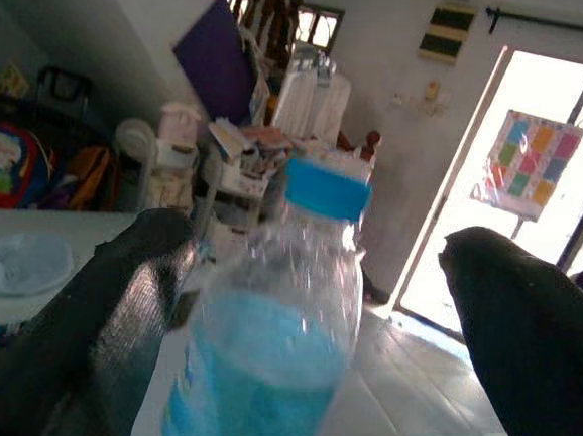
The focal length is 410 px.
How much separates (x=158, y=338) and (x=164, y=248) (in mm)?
17

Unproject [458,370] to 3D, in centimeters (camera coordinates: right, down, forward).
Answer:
(22.4, 20.4, 55.3)

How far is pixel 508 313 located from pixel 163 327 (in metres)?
0.065

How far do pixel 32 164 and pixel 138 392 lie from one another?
1381 millimetres

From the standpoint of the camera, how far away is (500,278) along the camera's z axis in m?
0.079

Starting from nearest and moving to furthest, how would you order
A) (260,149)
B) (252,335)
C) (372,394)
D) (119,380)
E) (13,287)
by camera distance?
1. (119,380)
2. (252,335)
3. (372,394)
4. (13,287)
5. (260,149)

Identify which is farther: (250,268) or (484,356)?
(250,268)

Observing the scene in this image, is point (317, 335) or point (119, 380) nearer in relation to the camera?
point (119, 380)

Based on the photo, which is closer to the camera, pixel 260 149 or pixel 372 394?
pixel 372 394

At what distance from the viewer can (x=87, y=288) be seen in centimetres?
6.4

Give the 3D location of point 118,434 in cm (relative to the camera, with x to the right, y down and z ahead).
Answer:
(-2.7, 3.4, 6.4)

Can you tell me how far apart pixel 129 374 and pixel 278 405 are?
71 millimetres

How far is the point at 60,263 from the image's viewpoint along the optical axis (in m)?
0.899

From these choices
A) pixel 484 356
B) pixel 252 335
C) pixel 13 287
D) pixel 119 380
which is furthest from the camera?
pixel 13 287

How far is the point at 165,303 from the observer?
7.8 cm

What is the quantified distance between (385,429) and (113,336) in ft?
1.221

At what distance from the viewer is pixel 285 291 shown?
127 millimetres

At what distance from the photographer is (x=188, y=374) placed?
0.135 meters

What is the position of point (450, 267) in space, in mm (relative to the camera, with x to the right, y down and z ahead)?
(38, 12, 99)

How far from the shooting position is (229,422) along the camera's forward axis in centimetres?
12.5

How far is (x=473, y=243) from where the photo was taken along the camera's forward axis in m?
0.092

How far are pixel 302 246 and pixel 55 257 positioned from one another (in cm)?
94.7

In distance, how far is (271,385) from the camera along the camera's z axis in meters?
0.122
